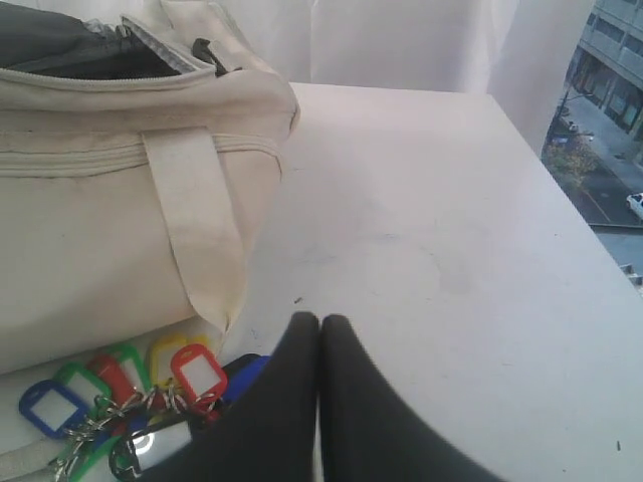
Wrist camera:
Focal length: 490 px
Give me the depth of the spot at pixel 298,370. Use centimetres.

8.9

How far is the spot at pixel 245,159 away from the key tags located at 120,387 (centimetres)?

14.7

camera to the key tags located at 120,387 distance pls
Use centimetres.

27.4

In this picture, how far from the camera is the spot at pixel 329,287 (centimetres)?

37.0

Depth comparison between the spot at pixel 282,80 and the spot at pixel 122,408: which is farther?

spot at pixel 282,80

what's the real distance the spot at pixel 200,155 to the spot at pixel 349,45
Use centimetres.

53.1

what depth is the spot at pixel 245,159 at
Use centimetres.

30.3

